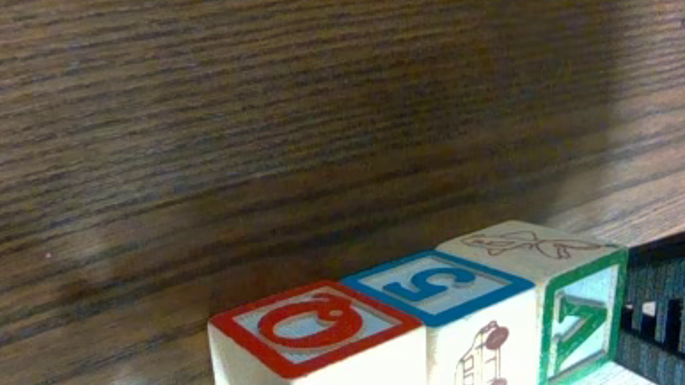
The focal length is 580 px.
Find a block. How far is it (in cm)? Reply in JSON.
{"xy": [572, 265], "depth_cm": 12.2}
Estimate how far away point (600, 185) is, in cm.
17.0
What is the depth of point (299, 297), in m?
0.117
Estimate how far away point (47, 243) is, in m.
0.094
